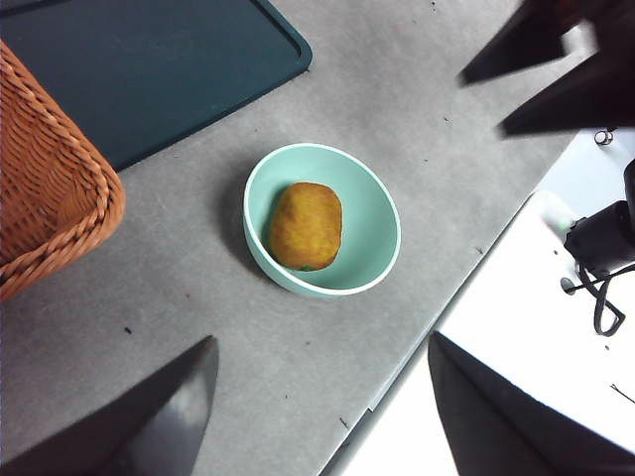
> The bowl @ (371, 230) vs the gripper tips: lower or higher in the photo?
Higher.
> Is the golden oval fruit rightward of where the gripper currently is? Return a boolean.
False
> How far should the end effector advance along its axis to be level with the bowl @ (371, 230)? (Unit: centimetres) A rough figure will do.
24 cm.
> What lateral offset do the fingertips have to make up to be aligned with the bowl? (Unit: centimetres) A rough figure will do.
4 cm to the right.
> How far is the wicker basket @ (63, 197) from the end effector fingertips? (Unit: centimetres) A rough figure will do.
23 cm.
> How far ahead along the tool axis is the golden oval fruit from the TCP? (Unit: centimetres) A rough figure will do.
19 cm.
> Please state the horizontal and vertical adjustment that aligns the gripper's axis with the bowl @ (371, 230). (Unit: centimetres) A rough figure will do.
4 cm to the right; 5 cm down.
